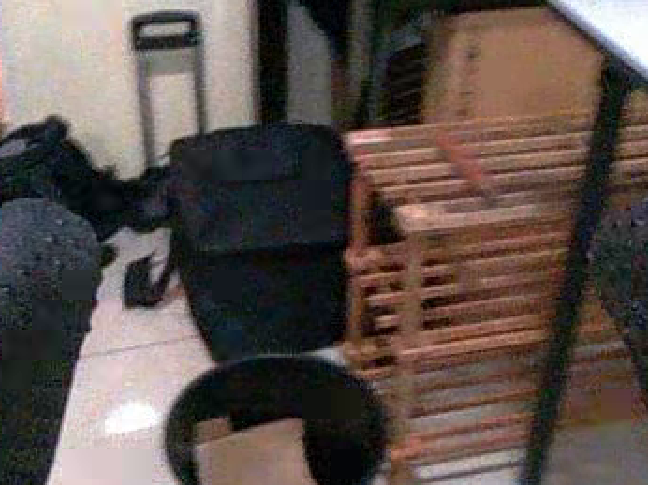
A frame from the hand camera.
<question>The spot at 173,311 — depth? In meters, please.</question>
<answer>Close to 1.292 meters.</answer>
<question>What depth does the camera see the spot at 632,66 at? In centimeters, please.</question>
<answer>It's 56.0 centimeters away.</answer>
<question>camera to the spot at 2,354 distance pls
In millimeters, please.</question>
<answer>Estimated at 73 millimeters.</answer>
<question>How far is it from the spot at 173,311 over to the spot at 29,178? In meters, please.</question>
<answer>~0.324 meters</answer>
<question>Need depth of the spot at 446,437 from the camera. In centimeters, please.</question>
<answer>The depth is 103.0 centimeters.</answer>
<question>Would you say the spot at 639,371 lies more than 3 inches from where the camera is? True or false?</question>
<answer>true</answer>
